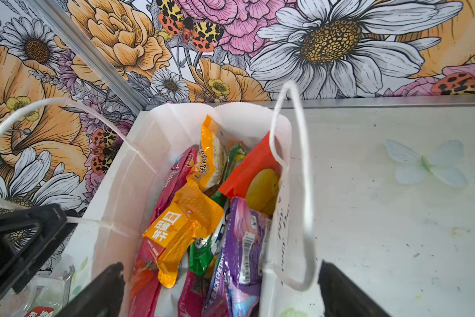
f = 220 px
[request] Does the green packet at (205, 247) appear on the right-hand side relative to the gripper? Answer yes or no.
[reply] No
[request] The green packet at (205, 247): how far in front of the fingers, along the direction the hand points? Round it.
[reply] Around 7 centimetres
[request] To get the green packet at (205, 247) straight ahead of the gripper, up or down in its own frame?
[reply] Down
